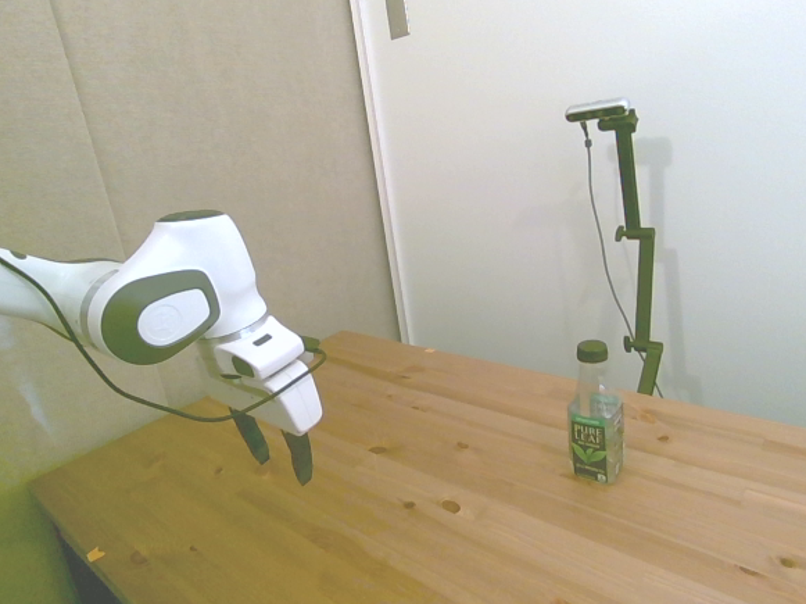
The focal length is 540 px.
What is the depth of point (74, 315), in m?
0.543
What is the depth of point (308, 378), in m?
0.603
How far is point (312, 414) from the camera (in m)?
0.604
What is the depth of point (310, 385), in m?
0.603
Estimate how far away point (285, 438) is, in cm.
64.3
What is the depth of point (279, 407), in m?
0.605
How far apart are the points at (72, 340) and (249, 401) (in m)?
0.197
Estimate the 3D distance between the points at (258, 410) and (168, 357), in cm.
14.6
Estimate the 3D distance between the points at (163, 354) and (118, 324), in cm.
5.0
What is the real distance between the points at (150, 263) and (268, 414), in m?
0.218
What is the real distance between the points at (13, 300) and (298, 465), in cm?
34.5
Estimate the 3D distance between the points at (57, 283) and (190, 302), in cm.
14.9
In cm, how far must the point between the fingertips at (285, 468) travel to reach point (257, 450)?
4.6
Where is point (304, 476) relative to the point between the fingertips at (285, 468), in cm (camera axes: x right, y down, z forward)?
3.3, -0.3, -3.7
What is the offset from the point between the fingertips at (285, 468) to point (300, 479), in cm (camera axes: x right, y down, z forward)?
2.9, -0.2, -4.2
